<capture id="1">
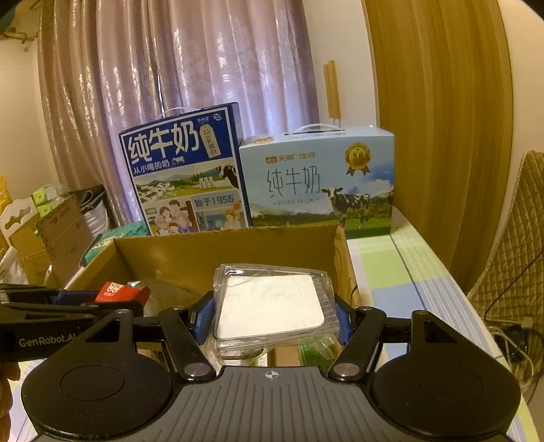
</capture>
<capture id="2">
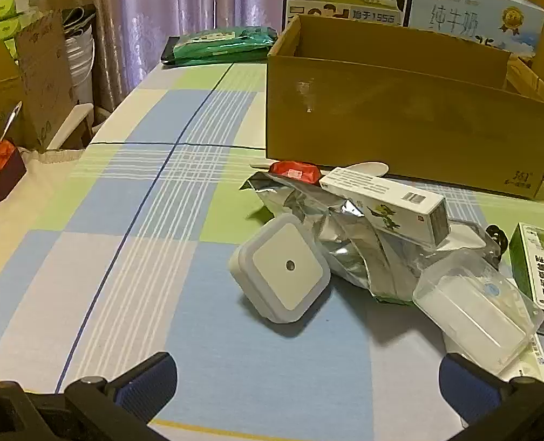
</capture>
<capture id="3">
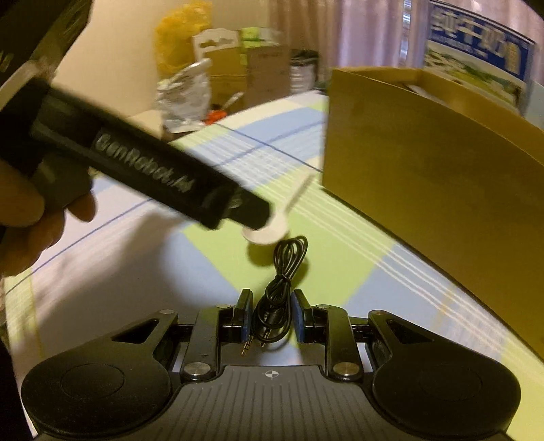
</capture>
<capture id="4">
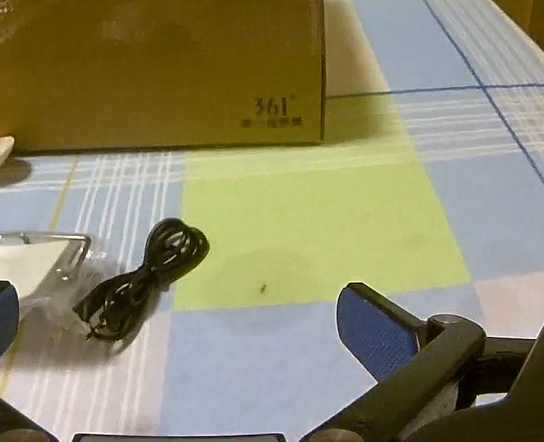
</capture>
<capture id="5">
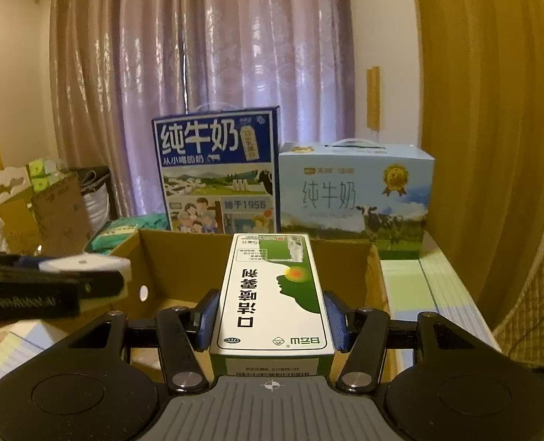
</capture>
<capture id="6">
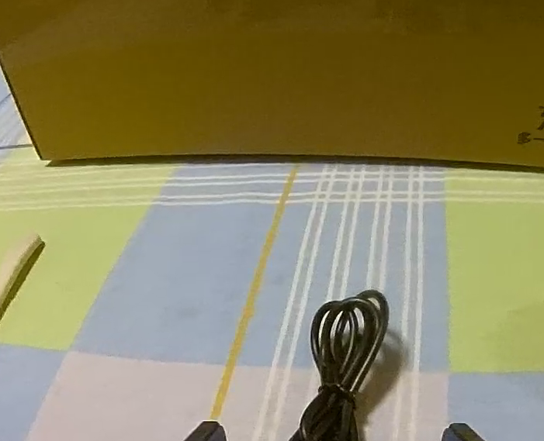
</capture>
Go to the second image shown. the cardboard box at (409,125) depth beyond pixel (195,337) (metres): 0.119
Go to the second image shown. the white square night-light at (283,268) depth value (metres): 0.280
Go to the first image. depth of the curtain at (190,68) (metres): 1.120
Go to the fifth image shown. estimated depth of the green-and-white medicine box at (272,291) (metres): 0.127
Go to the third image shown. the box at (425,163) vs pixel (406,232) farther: pixel (406,232)
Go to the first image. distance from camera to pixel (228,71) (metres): 1.130
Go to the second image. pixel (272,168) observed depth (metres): 0.397
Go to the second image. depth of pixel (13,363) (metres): 0.254
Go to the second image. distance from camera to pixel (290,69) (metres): 0.387
